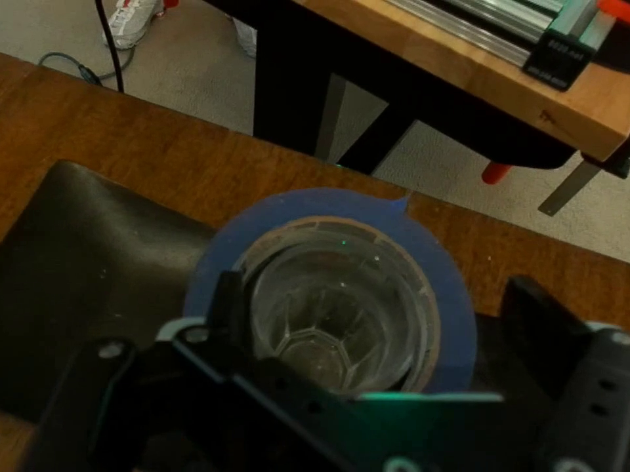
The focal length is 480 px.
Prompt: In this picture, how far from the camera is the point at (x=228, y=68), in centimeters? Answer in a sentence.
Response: The range from the camera to the point at (x=228, y=68) is 140.7 centimeters.

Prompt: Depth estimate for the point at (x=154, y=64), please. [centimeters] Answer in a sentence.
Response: The range from the camera to the point at (x=154, y=64) is 138.3 centimeters.

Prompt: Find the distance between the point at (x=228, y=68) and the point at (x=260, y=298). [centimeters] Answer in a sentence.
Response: The actual distance between the point at (x=228, y=68) and the point at (x=260, y=298) is close to 135.8 centimeters.

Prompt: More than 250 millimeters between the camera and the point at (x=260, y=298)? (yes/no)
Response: No.

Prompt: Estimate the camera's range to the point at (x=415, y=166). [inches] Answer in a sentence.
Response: Along the camera's viewing axis, the point at (x=415, y=166) is 50.0 inches out.

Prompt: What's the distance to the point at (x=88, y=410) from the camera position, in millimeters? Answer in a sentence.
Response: The distance between the lens and the point at (x=88, y=410) is 86 millimeters.

